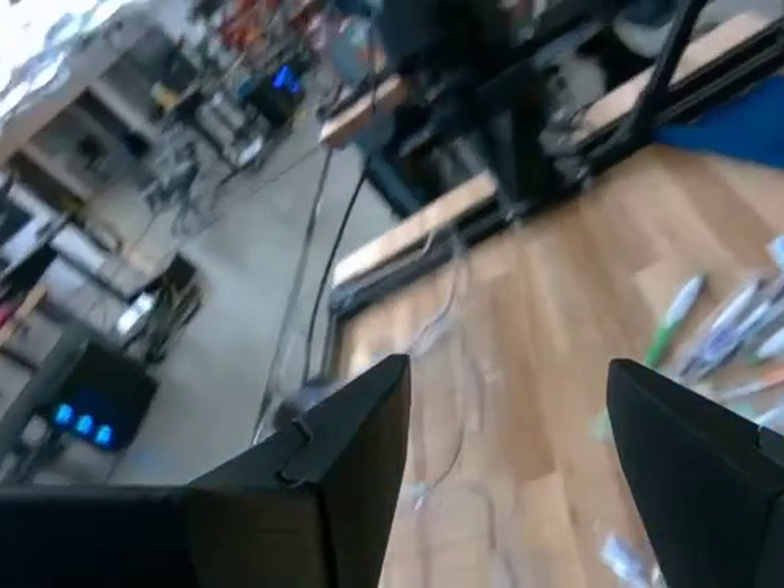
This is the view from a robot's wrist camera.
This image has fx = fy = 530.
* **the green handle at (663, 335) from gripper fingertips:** 41.3 centimetres
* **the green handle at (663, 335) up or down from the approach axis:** down
